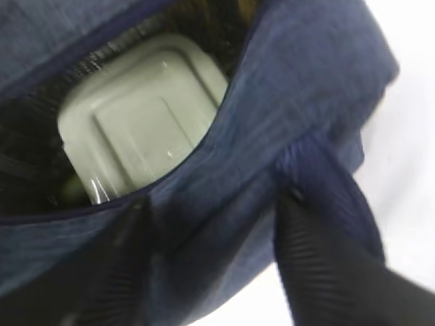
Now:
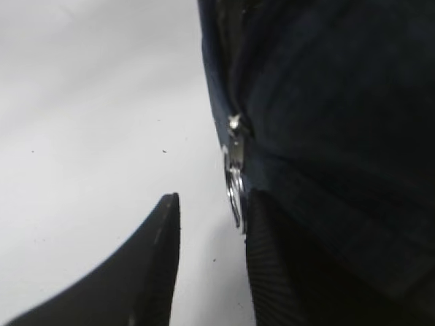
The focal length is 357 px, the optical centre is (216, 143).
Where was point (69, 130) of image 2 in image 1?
out of view
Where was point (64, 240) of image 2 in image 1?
out of view
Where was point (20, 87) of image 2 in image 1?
out of view
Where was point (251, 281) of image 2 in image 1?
on the gripper
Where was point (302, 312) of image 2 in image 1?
on the gripper
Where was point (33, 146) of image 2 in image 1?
out of view
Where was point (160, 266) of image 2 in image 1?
on the gripper
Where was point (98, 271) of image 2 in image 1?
on the gripper
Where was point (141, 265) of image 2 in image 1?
on the gripper
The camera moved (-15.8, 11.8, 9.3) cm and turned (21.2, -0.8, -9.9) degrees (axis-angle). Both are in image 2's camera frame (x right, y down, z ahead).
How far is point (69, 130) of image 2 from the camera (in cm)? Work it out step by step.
Match in image 1: out of view, so can't triangulate
Estimated depth ≈ 23.1 cm
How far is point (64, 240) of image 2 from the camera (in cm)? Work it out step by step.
Match in image 1: out of view, so can't triangulate
Estimated depth ≈ 18.6 cm
